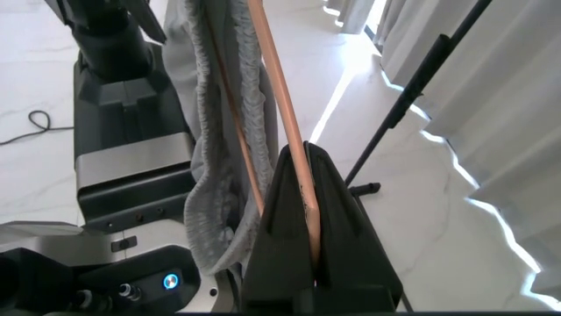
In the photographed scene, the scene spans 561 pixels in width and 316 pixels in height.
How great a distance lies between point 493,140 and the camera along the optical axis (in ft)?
4.02

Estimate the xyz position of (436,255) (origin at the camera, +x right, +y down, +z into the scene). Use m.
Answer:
(0.637, 0.398, 1.118)

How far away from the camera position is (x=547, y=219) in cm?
107.0

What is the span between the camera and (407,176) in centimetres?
132.6

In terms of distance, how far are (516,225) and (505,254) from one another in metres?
0.14

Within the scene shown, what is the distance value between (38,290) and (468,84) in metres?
1.55

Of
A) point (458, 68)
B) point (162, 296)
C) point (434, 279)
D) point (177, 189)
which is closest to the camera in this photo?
point (162, 296)

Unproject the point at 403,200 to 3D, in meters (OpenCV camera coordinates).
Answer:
(0.558, 0.195, 1.247)

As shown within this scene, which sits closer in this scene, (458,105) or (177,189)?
(177,189)

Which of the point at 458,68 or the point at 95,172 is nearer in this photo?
the point at 95,172

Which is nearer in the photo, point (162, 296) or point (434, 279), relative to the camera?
point (162, 296)

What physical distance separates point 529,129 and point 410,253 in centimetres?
66.9

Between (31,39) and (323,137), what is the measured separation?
154.3cm

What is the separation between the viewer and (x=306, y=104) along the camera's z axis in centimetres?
151.3

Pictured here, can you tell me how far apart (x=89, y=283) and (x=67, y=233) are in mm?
60

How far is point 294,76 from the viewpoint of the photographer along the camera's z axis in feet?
5.34

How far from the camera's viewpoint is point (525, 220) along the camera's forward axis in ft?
3.77

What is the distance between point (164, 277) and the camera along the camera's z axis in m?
0.32

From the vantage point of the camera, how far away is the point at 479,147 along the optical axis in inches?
50.67

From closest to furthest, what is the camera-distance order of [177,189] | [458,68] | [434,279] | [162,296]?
[162,296], [177,189], [434,279], [458,68]

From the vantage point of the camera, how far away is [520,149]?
3.708 ft

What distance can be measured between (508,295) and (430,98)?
0.96 m

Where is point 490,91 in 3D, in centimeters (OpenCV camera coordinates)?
(92.6, -28.1, 121.3)
